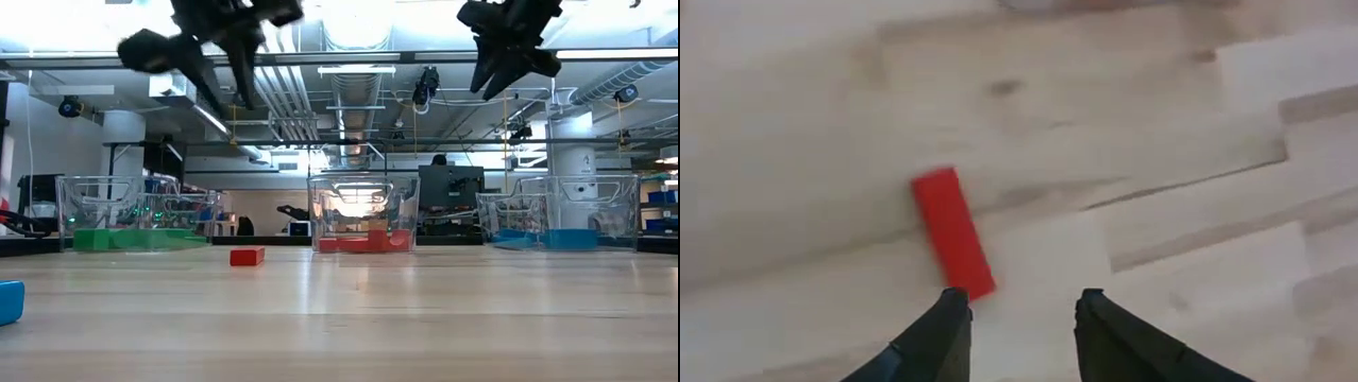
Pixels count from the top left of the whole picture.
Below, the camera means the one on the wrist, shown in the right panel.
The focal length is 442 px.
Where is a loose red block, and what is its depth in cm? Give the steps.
Location: (952, 233)
Opposite edges: (930, 170), (975, 300)
Size in pixels = sqrt((975 - 930)**2 + (300 - 170)**2) = 138 px
Actual size ~ 7.6 cm
Depth = focal length * actual size / size in pixels = 442 * 7.6 / 138 = 24.3 cm
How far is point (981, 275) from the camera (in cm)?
24.7
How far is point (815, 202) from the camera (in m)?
0.244
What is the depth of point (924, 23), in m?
0.257
